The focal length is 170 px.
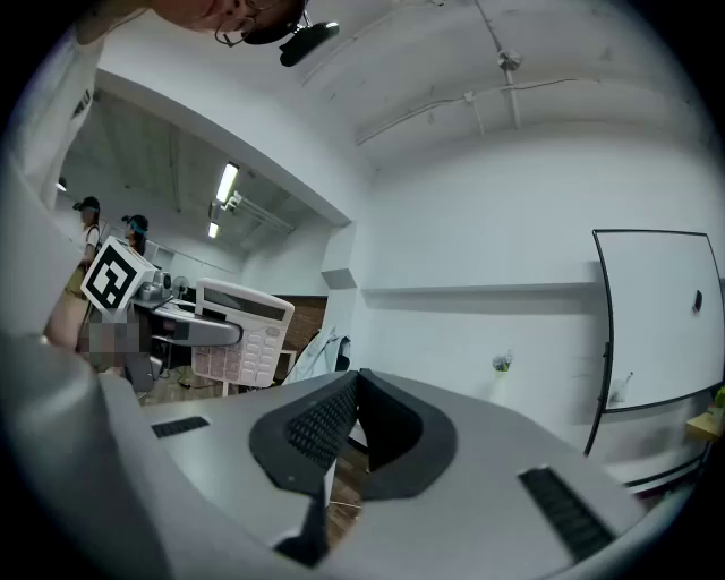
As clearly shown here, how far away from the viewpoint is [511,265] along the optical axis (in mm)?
826

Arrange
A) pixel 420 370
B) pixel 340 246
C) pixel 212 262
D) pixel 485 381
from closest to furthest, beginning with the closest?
pixel 485 381
pixel 420 370
pixel 340 246
pixel 212 262

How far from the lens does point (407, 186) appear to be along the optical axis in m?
1.536

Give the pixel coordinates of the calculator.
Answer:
[252,359]

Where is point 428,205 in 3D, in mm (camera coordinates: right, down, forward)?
(546, -693, 1316)

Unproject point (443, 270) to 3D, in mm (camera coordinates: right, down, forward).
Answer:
(539, -118, 1098)

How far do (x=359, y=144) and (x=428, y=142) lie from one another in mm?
771

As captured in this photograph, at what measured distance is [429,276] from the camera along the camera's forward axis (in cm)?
114.9

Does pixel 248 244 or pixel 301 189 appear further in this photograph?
pixel 248 244

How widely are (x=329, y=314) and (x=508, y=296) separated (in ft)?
4.870

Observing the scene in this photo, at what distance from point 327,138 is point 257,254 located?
12.857 ft

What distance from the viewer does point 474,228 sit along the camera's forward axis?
3.380ft

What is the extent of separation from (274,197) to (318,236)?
1.484 m

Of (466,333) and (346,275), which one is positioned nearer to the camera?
(466,333)

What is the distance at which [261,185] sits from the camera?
250.2 cm

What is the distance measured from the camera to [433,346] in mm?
1142

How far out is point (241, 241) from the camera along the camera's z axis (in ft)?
14.524

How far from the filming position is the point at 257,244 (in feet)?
14.574
